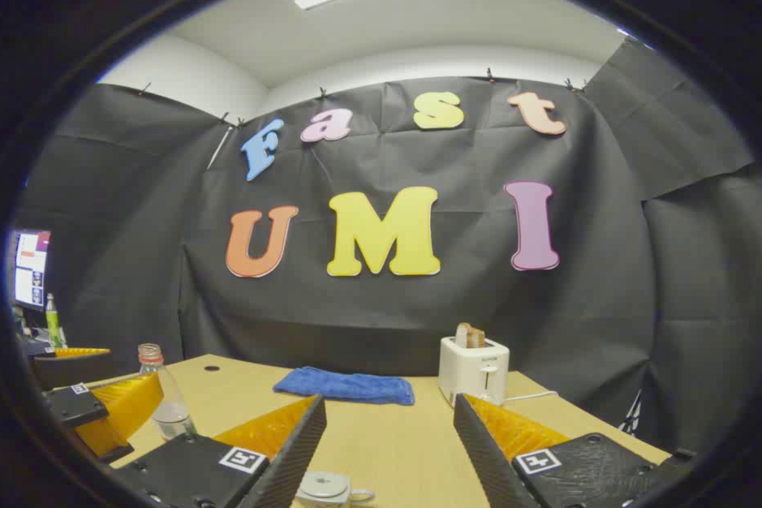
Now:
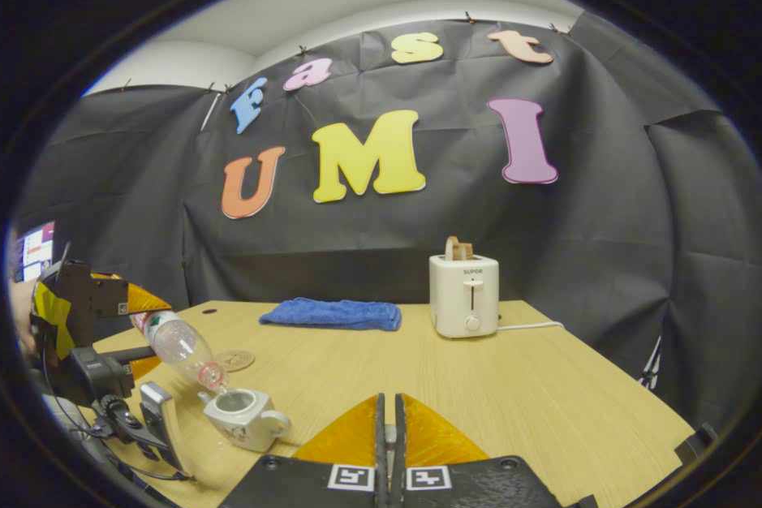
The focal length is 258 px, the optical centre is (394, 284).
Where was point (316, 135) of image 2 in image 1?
[333, 202]
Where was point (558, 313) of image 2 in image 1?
[550, 380]
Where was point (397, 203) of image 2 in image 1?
[410, 285]
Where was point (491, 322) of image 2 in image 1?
[501, 398]
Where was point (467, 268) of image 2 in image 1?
[484, 356]
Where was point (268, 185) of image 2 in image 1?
[278, 247]
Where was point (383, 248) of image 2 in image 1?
[395, 325]
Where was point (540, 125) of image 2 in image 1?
[548, 209]
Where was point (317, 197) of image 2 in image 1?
[331, 270]
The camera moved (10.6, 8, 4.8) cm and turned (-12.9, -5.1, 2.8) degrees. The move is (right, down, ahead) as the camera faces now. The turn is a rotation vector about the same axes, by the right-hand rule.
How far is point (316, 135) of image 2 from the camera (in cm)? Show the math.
Same point in image 1: (333, 202)
Lens distortion: too large to triangulate
Depth by eye ≈ 73.2 cm
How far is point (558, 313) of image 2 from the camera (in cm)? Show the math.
Same point in image 1: (550, 380)
Lens distortion: too large to triangulate
Depth by eye ≈ 62.0 cm
